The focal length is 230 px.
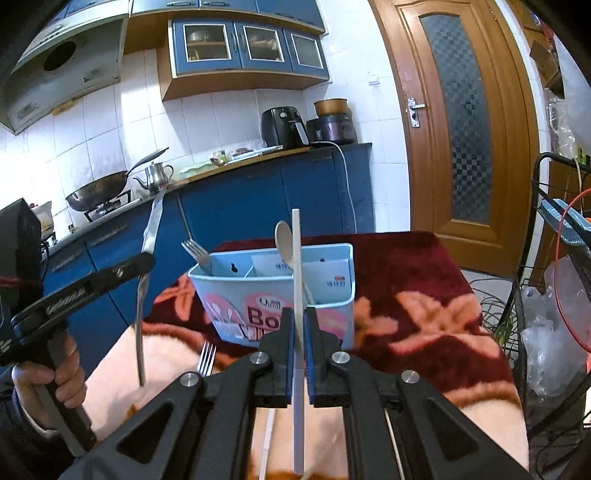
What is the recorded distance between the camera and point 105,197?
0.647 m

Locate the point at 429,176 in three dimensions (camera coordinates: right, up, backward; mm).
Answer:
(777, 467, -1094)

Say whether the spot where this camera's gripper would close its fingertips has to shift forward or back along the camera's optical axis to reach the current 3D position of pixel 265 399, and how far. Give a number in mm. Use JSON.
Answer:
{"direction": "back", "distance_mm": 66}

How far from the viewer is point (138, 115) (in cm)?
83.4

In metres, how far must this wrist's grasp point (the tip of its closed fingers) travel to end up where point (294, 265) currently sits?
0.036

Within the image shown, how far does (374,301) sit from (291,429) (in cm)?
20.6

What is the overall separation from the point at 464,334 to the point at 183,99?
1.545 m

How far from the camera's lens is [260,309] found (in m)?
0.237

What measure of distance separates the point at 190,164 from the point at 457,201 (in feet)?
5.143

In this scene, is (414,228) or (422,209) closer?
(422,209)

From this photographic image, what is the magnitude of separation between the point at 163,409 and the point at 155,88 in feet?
4.887

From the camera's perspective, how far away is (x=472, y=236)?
1051 millimetres

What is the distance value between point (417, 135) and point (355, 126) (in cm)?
49.6

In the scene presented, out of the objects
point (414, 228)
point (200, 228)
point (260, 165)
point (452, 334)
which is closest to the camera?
point (452, 334)

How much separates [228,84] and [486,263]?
189.1 cm

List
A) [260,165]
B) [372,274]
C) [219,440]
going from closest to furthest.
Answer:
[219,440]
[372,274]
[260,165]

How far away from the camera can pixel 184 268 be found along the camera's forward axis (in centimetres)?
78.0

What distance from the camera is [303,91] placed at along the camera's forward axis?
1.482 metres

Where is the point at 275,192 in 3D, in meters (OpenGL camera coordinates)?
(-0.092, 0.285, -0.984)

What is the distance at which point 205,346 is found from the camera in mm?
277

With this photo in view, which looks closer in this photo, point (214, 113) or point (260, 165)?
point (260, 165)

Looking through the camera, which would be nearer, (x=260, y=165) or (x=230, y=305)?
(x=230, y=305)

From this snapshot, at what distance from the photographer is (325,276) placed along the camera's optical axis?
26.9 cm

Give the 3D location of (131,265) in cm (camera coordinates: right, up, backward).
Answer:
(-14.0, -0.8, -15.6)

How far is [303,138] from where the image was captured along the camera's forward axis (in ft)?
3.705

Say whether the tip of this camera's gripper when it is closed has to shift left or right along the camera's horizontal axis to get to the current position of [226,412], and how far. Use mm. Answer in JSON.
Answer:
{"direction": "left", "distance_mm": 20}

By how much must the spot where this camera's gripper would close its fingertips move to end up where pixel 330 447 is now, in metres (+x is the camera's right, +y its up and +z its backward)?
(0.028, -0.129, -0.014)
